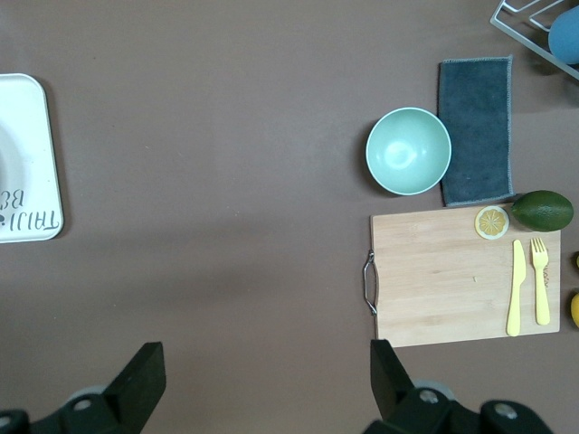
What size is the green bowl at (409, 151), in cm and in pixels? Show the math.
Physical size ≈ 13.4 cm
Edges: (408, 108), (408, 194)
Size in pixels = 194 − 108 = 86 px
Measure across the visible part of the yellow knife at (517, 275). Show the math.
Physical size ≈ 17.0 cm
Edges: (513, 336), (520, 241)
Size in pixels = √((520 − 513)² + (336 − 241)²) = 95 px
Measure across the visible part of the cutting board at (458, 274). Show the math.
Physical size ≈ 32.6 cm
Edges: (376, 280), (559, 268)
Size in pixels = √((559 − 376)² + (280 − 268)²) = 183 px
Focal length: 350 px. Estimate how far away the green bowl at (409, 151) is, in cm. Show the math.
Distance = focal length × physical size / size in pixels = 350 × 13.4 / 86 = 54.5 cm
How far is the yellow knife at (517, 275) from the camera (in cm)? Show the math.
Distance = focal length × physical size / size in pixels = 350 × 17.0 / 95 = 62.6 cm
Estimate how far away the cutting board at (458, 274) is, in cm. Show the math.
Distance = focal length × physical size / size in pixels = 350 × 32.6 / 183 = 62.3 cm
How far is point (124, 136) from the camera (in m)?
0.57
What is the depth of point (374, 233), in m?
0.59
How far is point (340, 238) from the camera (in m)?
0.60
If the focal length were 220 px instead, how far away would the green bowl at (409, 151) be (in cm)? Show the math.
Distance = focal length × physical size / size in pixels = 220 × 13.4 / 86 = 34.3 cm
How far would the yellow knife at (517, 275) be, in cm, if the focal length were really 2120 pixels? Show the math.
Distance = focal length × physical size / size in pixels = 2120 × 17.0 / 95 = 379.4 cm
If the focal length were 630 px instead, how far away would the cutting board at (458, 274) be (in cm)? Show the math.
Distance = focal length × physical size / size in pixels = 630 × 32.6 / 183 = 112.2 cm
